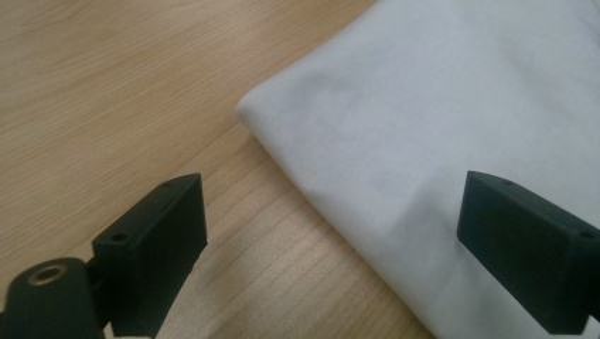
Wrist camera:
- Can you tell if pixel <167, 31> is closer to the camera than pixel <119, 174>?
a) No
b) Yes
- a)
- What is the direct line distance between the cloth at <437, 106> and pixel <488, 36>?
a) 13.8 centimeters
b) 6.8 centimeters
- b)
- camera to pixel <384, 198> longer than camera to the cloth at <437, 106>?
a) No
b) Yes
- a)
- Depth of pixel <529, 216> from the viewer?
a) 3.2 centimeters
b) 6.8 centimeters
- b)
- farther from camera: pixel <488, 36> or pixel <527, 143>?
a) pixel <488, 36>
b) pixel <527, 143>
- a)
